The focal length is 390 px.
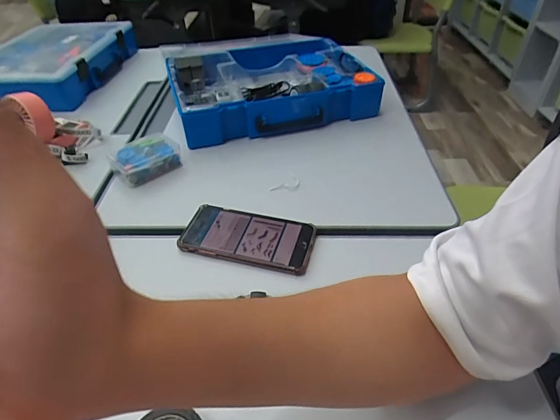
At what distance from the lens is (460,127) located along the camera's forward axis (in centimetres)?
183.2

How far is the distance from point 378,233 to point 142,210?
33.4 cm

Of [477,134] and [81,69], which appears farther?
[477,134]

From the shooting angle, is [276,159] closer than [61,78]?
Yes

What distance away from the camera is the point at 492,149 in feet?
5.622

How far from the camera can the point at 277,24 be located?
2246mm

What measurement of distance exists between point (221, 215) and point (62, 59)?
21.89 inches

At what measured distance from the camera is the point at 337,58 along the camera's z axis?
0.782m

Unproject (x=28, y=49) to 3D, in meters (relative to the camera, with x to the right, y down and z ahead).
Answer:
(-0.536, -0.342, 0.827)

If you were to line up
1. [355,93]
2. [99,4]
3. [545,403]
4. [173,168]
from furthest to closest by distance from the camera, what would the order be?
1. [99,4]
2. [355,93]
3. [173,168]
4. [545,403]

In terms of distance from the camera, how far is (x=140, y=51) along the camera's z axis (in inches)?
38.55

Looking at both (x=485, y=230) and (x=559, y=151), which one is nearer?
(x=559, y=151)

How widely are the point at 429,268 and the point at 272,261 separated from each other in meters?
0.201

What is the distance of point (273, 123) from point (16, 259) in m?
0.572

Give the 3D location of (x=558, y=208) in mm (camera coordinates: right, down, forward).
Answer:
(161, -1, 224)

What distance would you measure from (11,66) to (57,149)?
307 mm

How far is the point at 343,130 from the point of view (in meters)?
0.692

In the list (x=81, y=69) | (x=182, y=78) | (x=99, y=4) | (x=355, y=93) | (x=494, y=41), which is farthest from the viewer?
(x=494, y=41)

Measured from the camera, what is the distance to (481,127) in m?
1.832

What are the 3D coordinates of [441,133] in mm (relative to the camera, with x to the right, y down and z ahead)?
(718, -340, 1723)

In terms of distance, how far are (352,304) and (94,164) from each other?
531 millimetres

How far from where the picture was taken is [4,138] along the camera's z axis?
112 millimetres

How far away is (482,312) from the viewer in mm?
259
